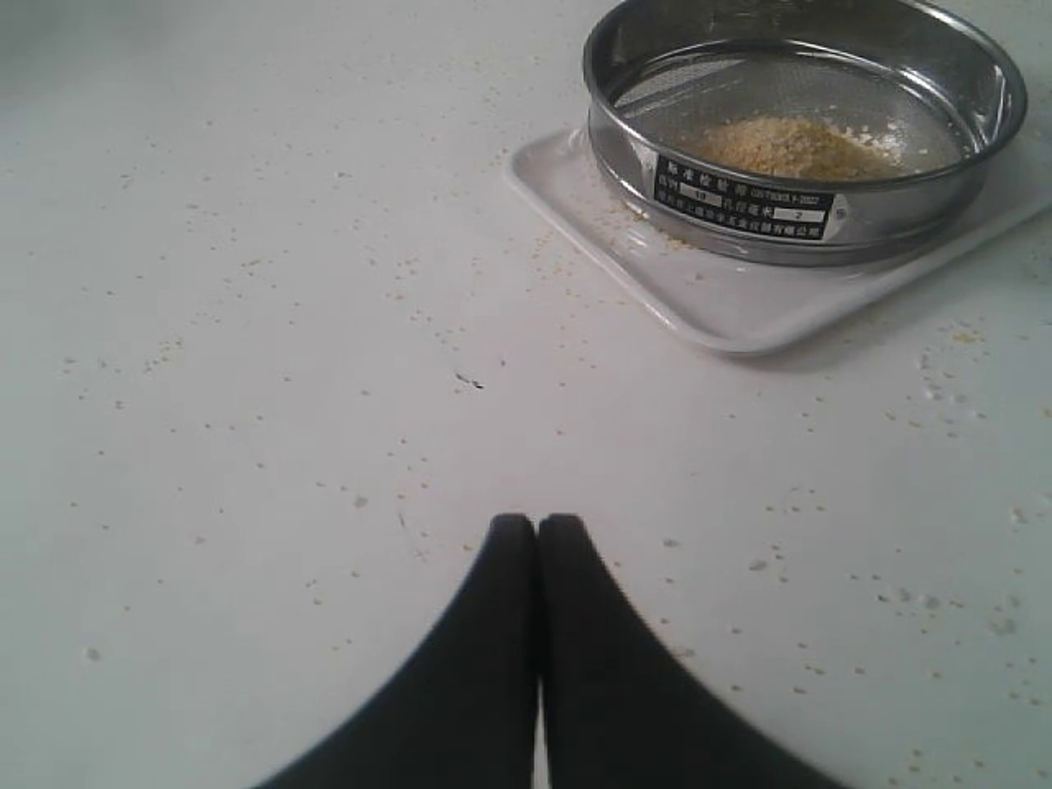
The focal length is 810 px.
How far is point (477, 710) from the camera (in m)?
0.070
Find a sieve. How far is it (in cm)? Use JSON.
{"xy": [896, 73], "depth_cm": 44.1}
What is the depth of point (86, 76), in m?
0.528
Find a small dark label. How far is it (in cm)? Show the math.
Position in the image: (720, 201)
Edges: (654, 183), (827, 221)
Apparent size = √((827 - 654)² + (221 - 183)²) = 177 px
Real size ≈ 7.4 cm
Distance from the camera = focal length × real size / apparent size = 810 × 7.4 / 177 = 33.9 cm
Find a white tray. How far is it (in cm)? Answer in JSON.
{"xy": [729, 304], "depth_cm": 34.5}
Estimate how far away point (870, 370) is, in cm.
31.7
